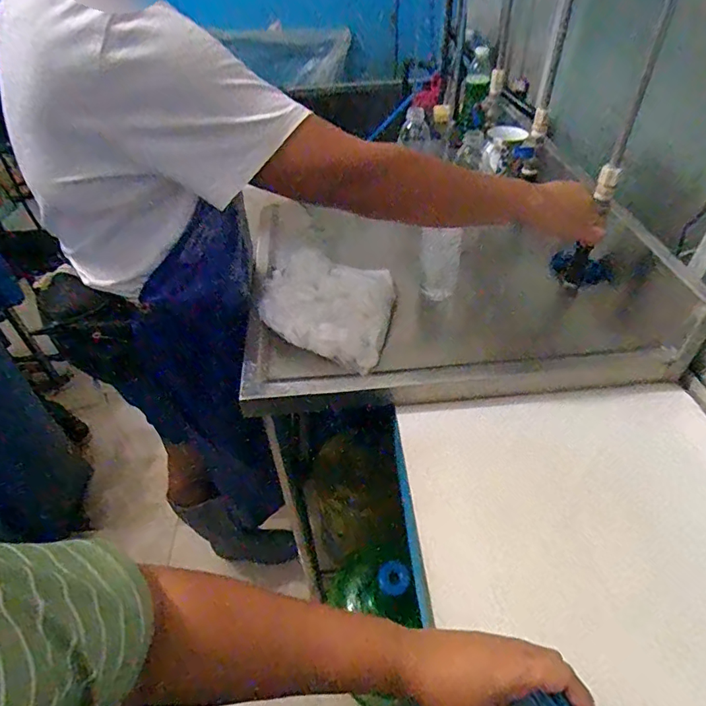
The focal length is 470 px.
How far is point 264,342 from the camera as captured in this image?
2.239 feet

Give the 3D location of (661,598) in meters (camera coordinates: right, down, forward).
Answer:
(0.363, 0.288, 0.552)

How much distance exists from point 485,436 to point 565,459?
0.355ft

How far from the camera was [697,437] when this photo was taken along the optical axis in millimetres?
607

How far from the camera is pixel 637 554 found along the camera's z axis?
1.908 feet

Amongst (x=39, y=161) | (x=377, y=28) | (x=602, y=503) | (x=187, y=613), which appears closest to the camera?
(x=187, y=613)

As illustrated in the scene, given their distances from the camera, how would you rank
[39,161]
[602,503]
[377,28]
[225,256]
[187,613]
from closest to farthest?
1. [187,613]
2. [39,161]
3. [602,503]
4. [225,256]
5. [377,28]

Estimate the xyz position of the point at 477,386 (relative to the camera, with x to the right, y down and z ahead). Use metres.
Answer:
(0.174, 0.047, 0.655)

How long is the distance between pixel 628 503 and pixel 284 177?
590mm

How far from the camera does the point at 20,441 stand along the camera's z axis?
5.297 ft

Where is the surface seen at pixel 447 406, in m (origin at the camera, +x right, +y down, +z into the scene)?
(0.133, 0.075, 0.663)

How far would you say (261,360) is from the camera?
2.195 ft

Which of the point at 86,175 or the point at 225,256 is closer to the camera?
the point at 86,175

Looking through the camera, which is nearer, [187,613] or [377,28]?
[187,613]

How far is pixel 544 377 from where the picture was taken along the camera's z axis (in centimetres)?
65.4

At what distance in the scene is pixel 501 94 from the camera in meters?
1.01

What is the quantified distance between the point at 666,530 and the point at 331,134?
61.8 centimetres

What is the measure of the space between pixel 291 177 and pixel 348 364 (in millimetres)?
256

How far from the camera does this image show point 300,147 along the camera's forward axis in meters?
0.51

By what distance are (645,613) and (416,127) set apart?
2.634 feet

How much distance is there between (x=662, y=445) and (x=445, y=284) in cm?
37.4

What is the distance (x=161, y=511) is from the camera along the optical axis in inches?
52.05

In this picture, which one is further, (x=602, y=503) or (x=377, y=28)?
(x=377, y=28)
